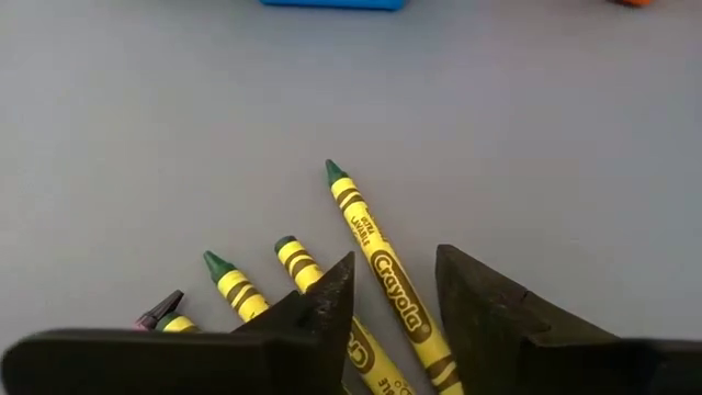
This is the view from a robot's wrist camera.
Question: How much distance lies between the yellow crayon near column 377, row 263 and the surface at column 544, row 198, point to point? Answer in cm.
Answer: 5.9 cm

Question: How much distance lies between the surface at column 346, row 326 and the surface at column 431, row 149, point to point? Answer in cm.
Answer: 7.0 cm

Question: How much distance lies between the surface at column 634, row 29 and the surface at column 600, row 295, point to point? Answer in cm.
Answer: 12.5 cm

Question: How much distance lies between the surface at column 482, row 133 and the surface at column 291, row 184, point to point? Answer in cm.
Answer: 7.1 cm

